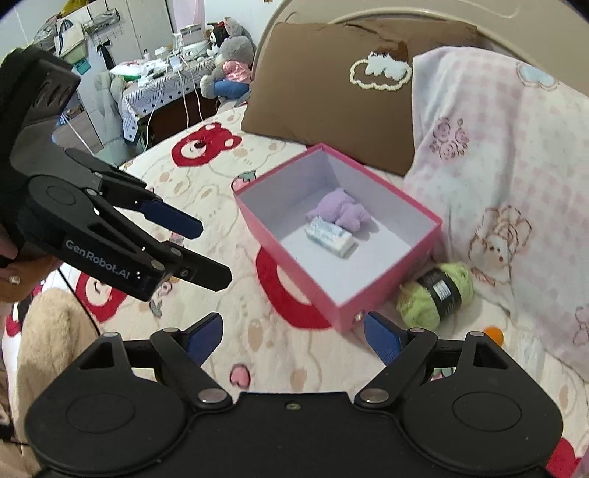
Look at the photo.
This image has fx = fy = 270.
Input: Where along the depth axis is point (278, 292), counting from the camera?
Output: Its depth is about 0.397 m.
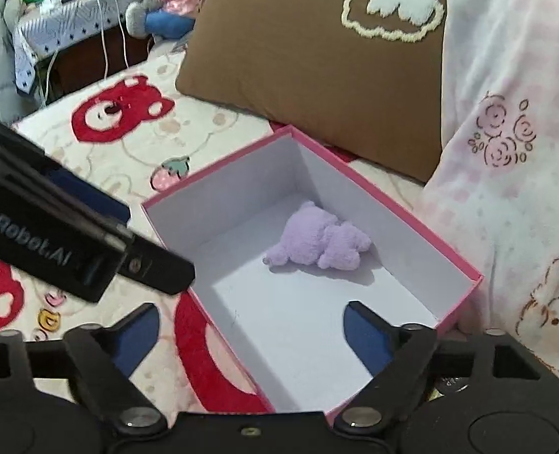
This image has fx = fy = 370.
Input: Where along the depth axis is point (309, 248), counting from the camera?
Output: Its depth is about 0.367 m.
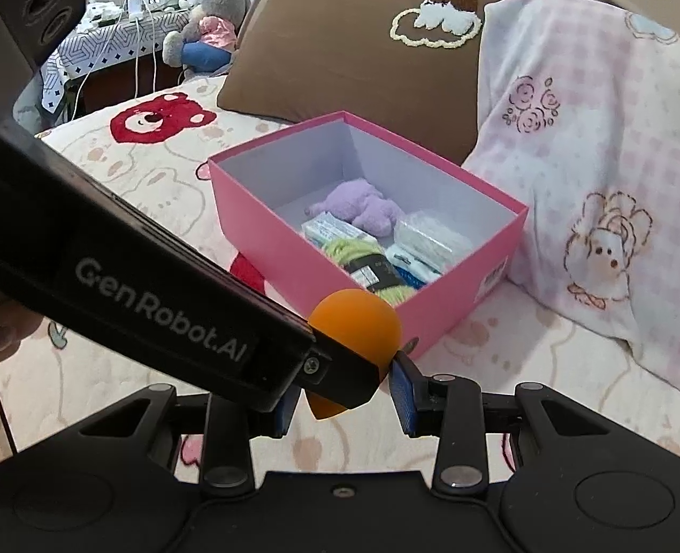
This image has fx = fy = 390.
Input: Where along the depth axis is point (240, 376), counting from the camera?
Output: Its depth is about 0.066 m.
